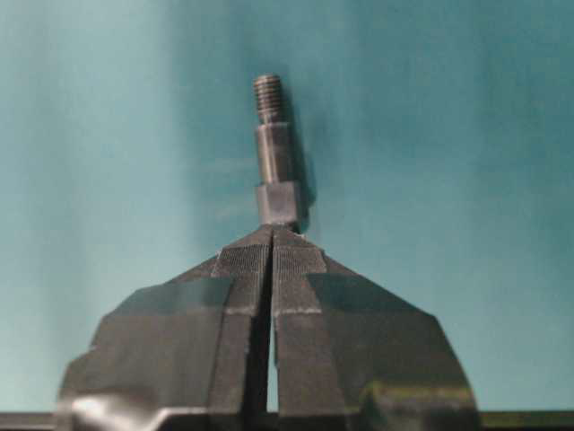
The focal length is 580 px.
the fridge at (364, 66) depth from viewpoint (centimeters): Fridge not visible
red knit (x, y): No red knit in view
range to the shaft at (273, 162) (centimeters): 22.3
